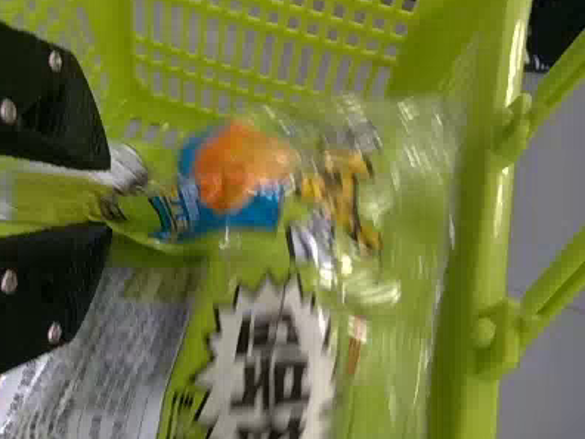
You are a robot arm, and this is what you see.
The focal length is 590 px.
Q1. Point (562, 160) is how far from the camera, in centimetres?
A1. 154.3

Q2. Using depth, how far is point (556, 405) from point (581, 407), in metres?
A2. 0.055

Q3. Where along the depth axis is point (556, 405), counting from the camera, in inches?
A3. 45.1

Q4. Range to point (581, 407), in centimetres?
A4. 115.2

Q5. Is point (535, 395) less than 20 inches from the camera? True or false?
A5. False

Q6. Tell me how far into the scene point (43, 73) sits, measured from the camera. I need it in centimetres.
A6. 15.1

